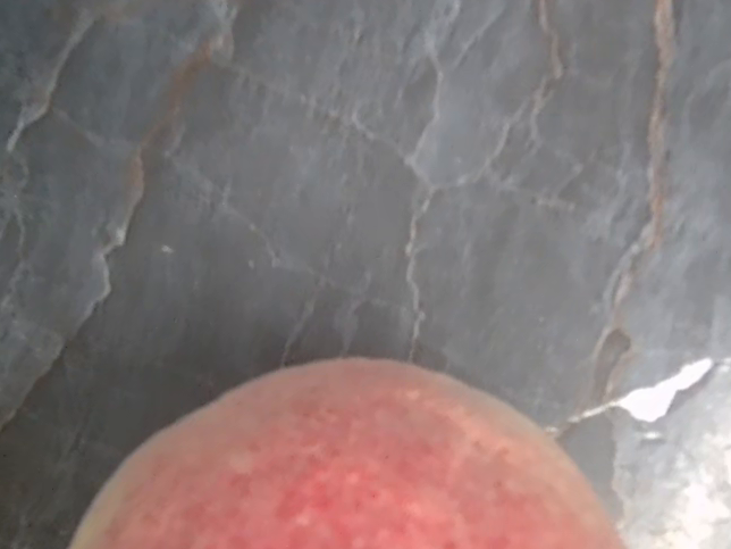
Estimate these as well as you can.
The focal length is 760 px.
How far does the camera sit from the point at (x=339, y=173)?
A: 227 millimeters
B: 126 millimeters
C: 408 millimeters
B
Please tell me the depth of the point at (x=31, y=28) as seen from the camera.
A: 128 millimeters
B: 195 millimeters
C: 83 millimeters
A
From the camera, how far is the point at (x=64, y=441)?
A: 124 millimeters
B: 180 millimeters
A
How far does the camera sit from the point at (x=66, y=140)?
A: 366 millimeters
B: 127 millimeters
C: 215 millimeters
B
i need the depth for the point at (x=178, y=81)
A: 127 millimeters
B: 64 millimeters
A
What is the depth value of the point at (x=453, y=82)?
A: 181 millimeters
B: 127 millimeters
B
